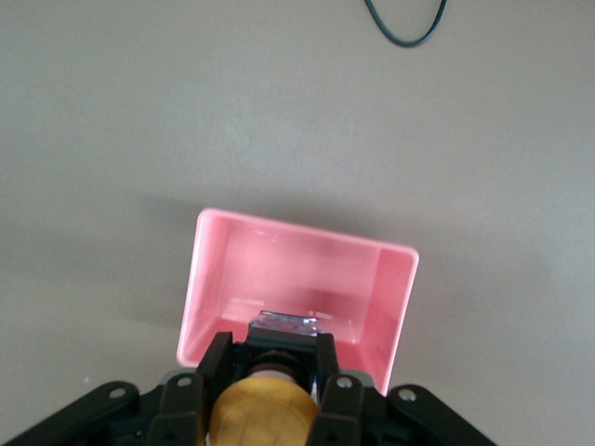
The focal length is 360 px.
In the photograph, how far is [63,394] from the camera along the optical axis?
0.32m

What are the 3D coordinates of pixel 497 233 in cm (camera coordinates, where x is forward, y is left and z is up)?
(29.9, -16.6, -0.8)

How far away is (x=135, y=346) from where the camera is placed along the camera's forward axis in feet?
1.04

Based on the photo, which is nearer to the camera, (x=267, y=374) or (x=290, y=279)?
(x=267, y=374)

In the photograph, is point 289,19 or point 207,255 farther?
point 289,19

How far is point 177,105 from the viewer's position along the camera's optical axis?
29.0cm

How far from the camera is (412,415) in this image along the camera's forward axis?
0.10 m

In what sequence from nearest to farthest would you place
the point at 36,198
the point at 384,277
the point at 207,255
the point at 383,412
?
1. the point at 383,412
2. the point at 207,255
3. the point at 384,277
4. the point at 36,198

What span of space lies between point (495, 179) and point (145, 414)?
29.4 cm

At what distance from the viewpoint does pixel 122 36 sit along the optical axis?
0.28m

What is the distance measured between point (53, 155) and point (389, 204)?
0.924 feet

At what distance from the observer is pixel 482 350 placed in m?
0.31

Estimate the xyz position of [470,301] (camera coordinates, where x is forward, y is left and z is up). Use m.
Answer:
(0.307, -0.147, -0.066)

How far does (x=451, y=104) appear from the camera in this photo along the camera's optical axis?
0.941ft

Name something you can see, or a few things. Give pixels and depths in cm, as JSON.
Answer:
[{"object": "pink box", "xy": [297, 269], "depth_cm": 30.4}, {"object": "yellow button", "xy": [265, 414], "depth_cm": 11.6}]

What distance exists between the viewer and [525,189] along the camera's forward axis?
0.29 metres

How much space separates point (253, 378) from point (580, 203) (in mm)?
311

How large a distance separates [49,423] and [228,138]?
23.1 cm
